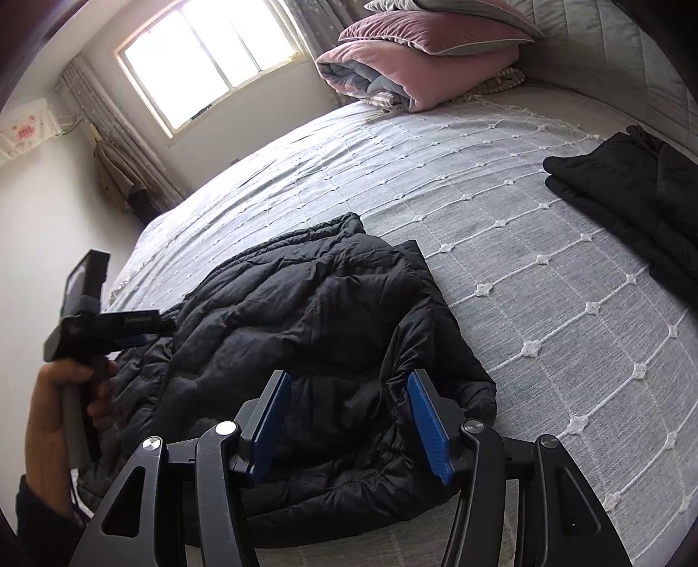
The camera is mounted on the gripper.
Q1. I'm trying to figure out how much farther back pixel (x=357, y=230) is than pixel (x=542, y=402). Any idea?
A1. About 152 millimetres.

Q2. What is the depth value of pixel (x=205, y=157)?
A2. Its depth is about 1823 millimetres.

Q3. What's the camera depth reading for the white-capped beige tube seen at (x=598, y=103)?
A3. There isn't a white-capped beige tube in this view.

Q4. Where in the image do you see a bed, and how far from the camera (in mm)?
A4. (x=501, y=183), 308 millimetres

